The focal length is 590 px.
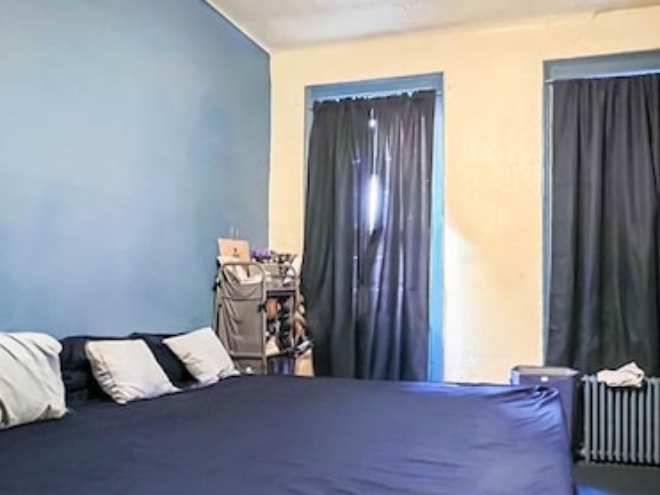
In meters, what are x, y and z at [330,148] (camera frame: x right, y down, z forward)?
(0.00, -0.70, 4.27)

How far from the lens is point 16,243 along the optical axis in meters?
2.31

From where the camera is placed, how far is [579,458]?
3.41 meters

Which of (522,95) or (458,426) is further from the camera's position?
(522,95)

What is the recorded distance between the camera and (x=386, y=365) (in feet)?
13.1

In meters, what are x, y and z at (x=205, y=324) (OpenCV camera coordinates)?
(-0.75, 0.47, 3.56)

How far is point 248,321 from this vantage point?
3.57 meters

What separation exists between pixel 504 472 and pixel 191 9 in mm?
3065

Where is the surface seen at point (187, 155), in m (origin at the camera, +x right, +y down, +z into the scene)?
(-0.81, -0.52, 3.40)

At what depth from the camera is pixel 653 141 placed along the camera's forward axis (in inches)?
142

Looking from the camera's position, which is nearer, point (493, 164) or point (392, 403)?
point (392, 403)

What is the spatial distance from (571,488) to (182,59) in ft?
9.65

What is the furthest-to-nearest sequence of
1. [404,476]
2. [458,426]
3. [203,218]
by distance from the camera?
1. [203,218]
2. [458,426]
3. [404,476]

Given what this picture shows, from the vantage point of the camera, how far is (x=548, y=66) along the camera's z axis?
3.88 metres

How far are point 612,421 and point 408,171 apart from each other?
6.53 feet

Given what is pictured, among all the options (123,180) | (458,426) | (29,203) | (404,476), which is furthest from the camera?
(123,180)

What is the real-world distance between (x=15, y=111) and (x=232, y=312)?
5.58 feet

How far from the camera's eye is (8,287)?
7.43ft

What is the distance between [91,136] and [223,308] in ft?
4.41

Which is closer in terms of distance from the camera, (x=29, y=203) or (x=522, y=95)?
(x=29, y=203)

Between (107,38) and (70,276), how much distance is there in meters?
1.13

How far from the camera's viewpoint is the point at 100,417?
207 cm

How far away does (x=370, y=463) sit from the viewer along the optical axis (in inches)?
59.4
